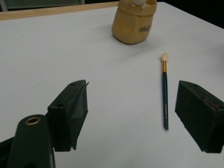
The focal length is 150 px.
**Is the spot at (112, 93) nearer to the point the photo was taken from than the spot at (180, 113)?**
nope

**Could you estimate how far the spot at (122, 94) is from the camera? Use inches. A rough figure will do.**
9 inches.

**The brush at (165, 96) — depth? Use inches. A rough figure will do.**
It's about 9 inches away.

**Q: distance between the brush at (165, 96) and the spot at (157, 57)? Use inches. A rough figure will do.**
It comes to 4 inches.

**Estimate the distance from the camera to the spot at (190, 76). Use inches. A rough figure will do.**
Around 11 inches.

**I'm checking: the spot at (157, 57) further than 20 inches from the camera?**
nope

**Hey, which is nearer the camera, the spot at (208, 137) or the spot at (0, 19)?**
The spot at (208, 137), I think.

